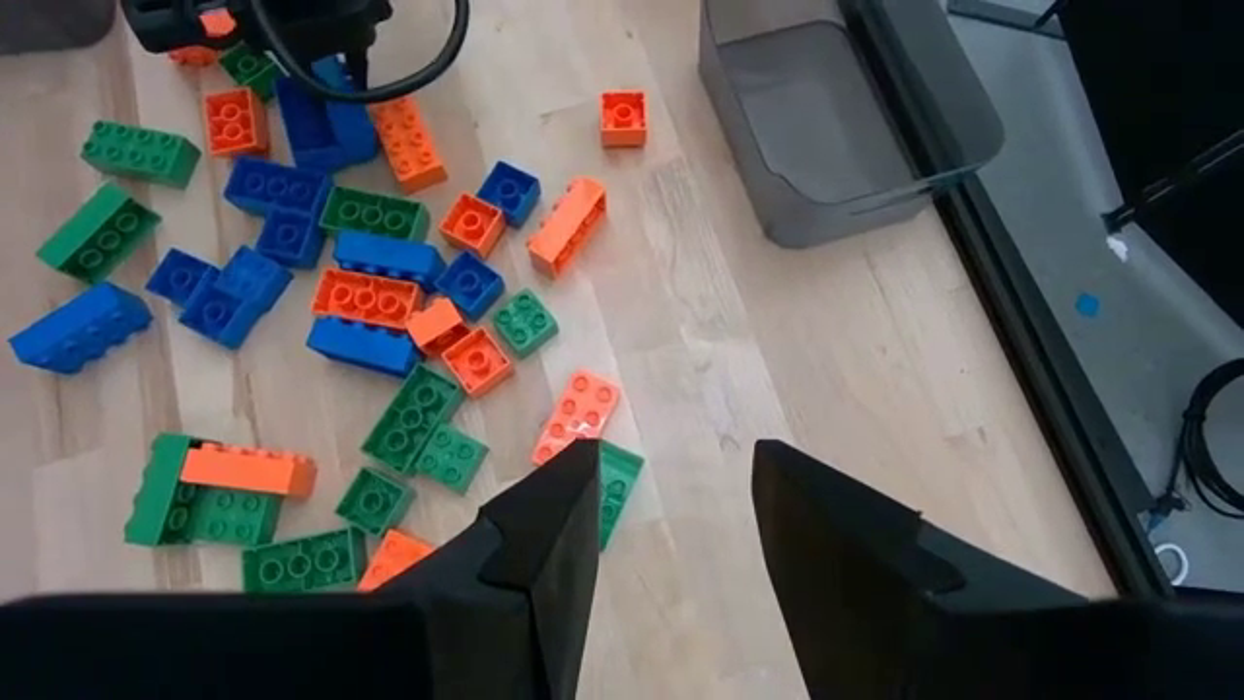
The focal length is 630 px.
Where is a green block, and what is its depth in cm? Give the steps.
Pixel: (131, 152)
Opposite edges: (135, 177), (145, 129)
Apparent span = √((145 - 135)² + (177 - 129)²) = 49 px
Actual span ≈ 3.5 cm
Distance = focal length × actual span / apparent span = 630 × 3.5 / 49 = 45.0 cm
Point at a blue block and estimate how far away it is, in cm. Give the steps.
Pixel: (70, 337)
Opposite edges: (64, 303), (97, 356)
Apparent span = √((97 - 64)² + (356 - 303)²) = 62 px
Actual span ≈ 3.7 cm
Distance = focal length × actual span / apparent span = 630 × 3.7 / 62 = 37.6 cm
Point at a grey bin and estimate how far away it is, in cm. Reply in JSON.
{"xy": [862, 125], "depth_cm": 46.9}
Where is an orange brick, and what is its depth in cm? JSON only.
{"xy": [230, 467], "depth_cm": 36.6}
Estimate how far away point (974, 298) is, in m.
0.43
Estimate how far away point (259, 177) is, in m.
0.42
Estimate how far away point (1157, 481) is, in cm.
122.8
